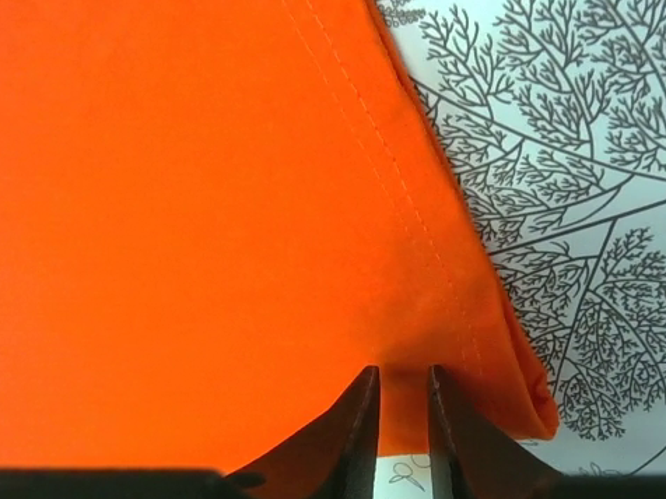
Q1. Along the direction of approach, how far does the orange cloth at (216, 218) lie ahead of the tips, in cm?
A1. 3.6

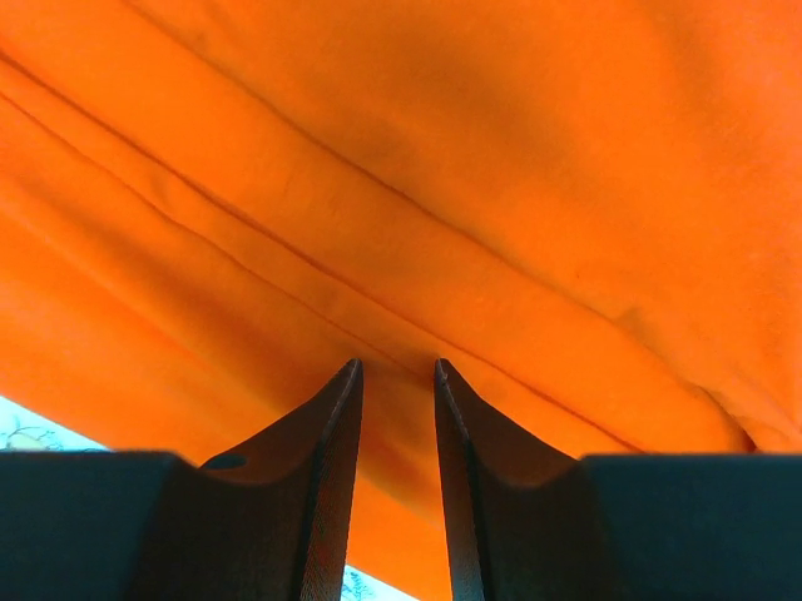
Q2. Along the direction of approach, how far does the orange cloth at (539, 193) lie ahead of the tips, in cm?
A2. 2.7

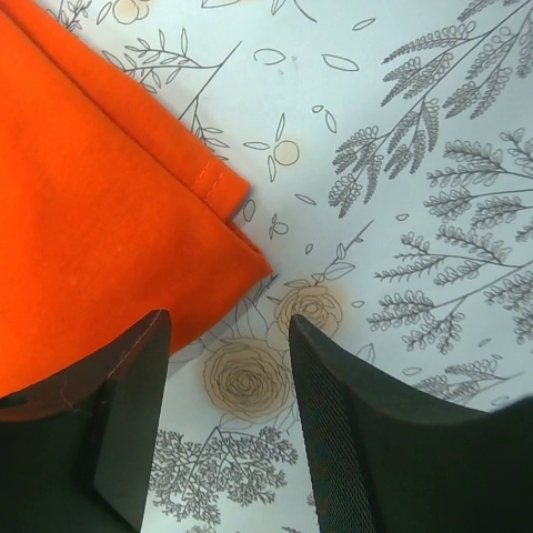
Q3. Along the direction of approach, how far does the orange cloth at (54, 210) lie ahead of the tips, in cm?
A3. 3.5

